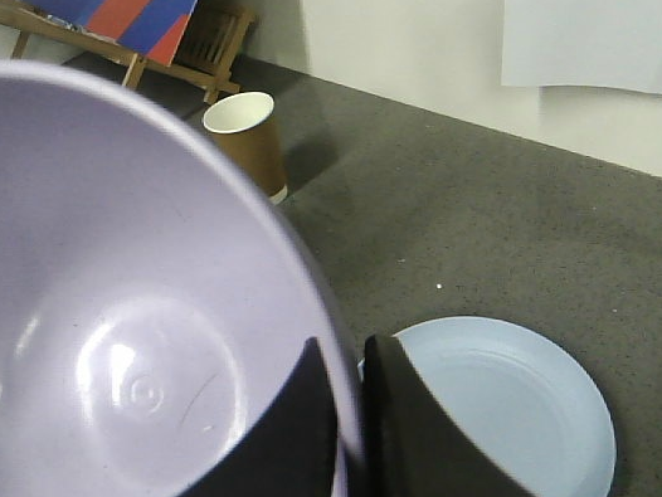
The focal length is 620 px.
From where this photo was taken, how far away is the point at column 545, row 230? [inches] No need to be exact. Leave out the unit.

27

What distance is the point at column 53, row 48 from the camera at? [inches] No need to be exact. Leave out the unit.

50

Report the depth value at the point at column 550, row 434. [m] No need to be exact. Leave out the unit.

0.50

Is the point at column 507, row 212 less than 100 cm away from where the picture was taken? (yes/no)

Yes.

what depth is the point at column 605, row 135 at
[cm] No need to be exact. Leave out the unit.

72

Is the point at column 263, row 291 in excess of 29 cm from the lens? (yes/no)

No.

